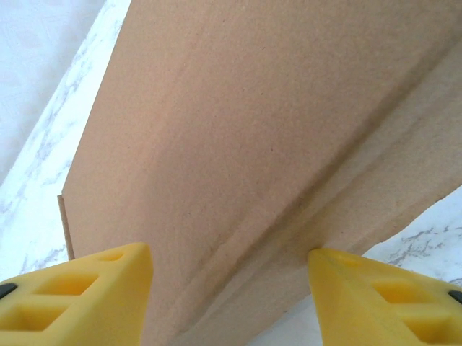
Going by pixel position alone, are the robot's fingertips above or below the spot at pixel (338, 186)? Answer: below
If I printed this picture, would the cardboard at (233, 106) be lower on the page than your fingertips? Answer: no
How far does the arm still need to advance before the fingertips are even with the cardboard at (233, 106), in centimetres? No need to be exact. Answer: 2 cm
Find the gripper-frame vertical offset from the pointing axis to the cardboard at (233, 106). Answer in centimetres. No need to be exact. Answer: up: 5 cm
